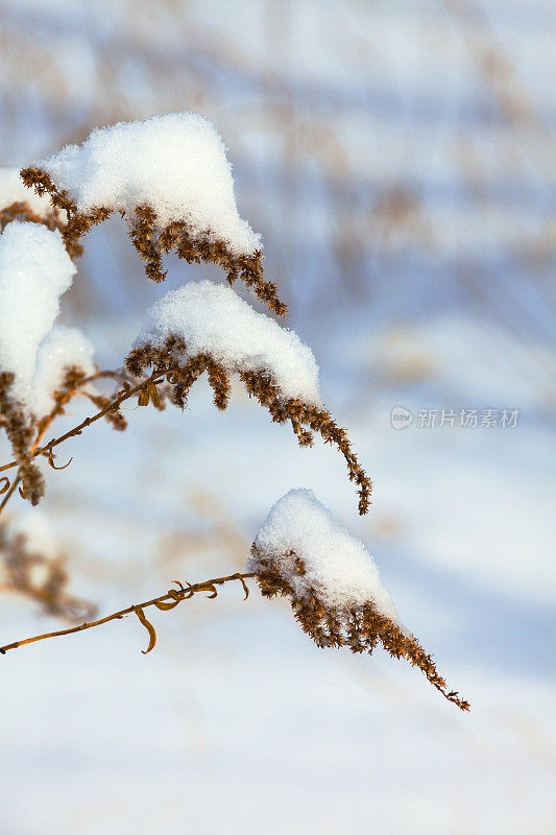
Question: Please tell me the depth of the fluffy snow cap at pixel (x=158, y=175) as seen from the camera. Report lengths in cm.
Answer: The depth is 41.1 centimetres.

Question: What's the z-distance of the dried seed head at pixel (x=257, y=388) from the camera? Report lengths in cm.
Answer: Around 40.3 centimetres.

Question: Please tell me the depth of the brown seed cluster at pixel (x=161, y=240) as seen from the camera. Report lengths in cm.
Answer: About 39.9 centimetres from the camera.

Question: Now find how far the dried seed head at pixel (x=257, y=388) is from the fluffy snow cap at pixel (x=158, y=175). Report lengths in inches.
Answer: Looks like 3.2 inches.

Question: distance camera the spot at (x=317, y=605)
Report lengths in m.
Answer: 0.401 metres.

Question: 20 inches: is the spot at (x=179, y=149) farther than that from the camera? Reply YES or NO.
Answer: NO

